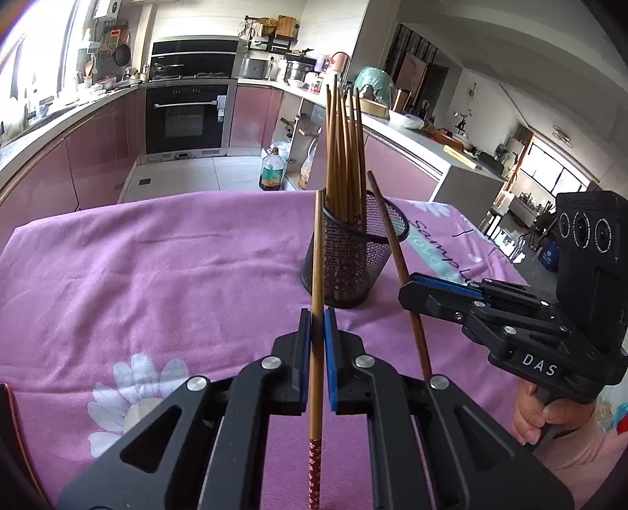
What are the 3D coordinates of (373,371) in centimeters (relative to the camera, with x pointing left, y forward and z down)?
(-1.9, 7.3, 4.0)

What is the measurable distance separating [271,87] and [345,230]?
2246mm

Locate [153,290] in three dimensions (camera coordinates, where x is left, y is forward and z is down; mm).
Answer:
(158, 195, 36)

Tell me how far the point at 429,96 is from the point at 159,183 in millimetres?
4162

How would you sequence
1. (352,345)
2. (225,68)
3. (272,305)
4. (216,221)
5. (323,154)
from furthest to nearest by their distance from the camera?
(225,68), (323,154), (216,221), (272,305), (352,345)

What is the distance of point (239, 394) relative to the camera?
62mm

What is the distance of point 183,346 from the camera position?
0.169 meters

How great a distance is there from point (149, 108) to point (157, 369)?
2239 mm

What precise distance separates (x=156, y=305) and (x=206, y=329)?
5.6 centimetres

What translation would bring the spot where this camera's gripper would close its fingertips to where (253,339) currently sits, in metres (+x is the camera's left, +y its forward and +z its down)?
(0.054, 0.065, 0.040)

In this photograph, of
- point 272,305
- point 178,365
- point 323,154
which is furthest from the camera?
point 323,154

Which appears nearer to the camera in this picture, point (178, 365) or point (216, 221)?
point (178, 365)

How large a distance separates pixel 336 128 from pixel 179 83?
2119 millimetres

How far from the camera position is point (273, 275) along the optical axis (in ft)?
0.835

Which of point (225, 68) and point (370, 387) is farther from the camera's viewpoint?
point (225, 68)

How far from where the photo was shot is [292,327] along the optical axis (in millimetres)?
215

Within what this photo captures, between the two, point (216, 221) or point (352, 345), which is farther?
point (216, 221)

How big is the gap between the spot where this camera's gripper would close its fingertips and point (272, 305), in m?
0.105

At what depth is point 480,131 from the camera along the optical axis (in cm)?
376.0

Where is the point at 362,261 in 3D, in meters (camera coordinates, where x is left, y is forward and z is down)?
(-0.040, 0.207, 0.007)

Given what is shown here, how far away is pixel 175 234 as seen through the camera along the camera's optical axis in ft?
0.829

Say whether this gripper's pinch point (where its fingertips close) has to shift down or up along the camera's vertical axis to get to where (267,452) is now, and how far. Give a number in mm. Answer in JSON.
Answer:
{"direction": "down", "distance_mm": 107}

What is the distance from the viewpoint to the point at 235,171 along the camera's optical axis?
6.357 feet

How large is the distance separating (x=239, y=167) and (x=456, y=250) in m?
2.026

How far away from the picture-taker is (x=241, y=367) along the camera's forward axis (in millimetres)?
172

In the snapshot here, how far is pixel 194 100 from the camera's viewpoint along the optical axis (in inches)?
62.31

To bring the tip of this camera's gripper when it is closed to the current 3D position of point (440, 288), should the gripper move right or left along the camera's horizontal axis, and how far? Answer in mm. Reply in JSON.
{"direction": "right", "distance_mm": 73}
